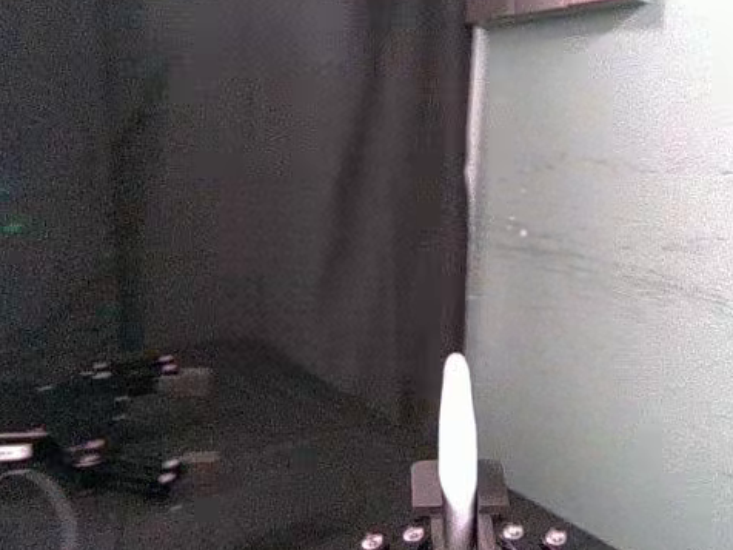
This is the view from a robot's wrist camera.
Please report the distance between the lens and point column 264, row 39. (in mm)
The camera is 812mm from point column 264, row 39.

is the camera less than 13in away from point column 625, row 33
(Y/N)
N

